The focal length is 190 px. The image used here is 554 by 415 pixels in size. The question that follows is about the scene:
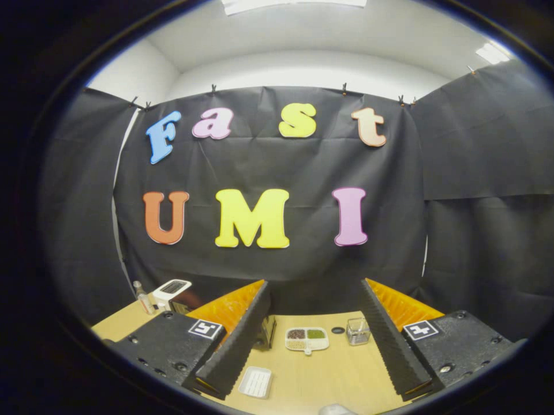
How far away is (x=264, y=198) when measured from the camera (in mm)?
879

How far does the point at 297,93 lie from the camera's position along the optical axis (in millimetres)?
870

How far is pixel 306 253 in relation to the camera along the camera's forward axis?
0.81 metres

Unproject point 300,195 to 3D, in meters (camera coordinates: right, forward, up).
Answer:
(0.108, 0.862, 0.066)

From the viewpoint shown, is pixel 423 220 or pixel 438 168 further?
pixel 423 220

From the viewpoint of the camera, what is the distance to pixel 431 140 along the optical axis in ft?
2.22

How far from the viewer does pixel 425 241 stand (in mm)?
744

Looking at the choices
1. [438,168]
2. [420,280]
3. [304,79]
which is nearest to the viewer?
[438,168]

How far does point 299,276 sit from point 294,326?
27.4cm

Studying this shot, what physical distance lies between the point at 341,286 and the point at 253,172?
0.77m

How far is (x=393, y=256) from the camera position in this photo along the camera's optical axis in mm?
766

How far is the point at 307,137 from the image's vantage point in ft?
2.86

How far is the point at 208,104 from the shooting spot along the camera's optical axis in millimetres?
912

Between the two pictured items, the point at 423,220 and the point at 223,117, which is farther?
the point at 223,117

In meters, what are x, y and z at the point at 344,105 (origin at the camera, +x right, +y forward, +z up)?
(0.346, 0.861, 0.679)

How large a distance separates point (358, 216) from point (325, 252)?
0.813 ft

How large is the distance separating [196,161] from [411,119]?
129.1 centimetres
